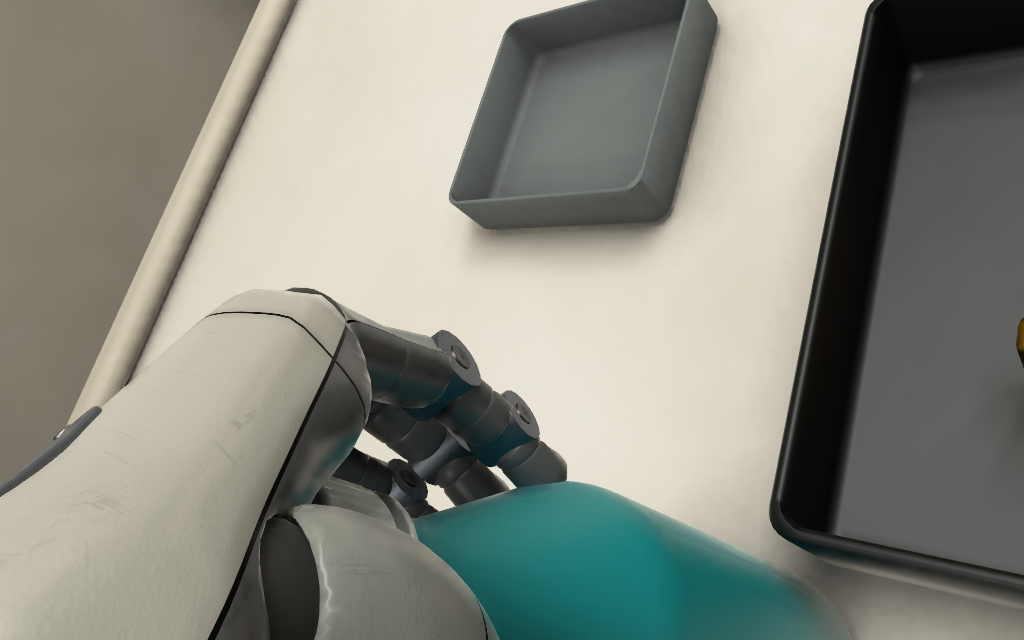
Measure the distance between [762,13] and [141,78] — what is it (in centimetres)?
155.1

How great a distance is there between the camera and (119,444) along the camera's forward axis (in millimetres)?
92

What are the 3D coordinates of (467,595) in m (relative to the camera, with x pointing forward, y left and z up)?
(0.110, 0.006, -0.039)

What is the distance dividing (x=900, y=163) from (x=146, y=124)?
1.643 m

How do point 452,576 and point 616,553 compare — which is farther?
point 616,553

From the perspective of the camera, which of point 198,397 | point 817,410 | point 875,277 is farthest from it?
point 875,277

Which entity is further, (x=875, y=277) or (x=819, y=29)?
(x=819, y=29)

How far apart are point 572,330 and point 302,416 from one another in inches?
11.79

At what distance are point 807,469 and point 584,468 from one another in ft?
0.388

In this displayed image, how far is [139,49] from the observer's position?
5.325ft

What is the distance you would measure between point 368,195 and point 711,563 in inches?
16.84

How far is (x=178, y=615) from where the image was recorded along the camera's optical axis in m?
0.076

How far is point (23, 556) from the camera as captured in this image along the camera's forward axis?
73mm

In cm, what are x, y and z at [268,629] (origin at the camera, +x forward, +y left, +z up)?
(8.7, 2.7, -3.4)

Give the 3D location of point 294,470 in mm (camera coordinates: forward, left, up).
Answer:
(104, 29, -20)

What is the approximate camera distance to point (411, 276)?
19.75 inches

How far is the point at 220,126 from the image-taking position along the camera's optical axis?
72.9 centimetres

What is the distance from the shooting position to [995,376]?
275mm

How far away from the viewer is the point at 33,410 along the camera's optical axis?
1499mm

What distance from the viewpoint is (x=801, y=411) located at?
26.6 centimetres

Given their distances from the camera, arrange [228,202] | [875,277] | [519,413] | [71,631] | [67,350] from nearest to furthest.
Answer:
[71,631], [519,413], [875,277], [228,202], [67,350]

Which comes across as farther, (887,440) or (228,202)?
(228,202)

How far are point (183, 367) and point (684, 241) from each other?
307mm
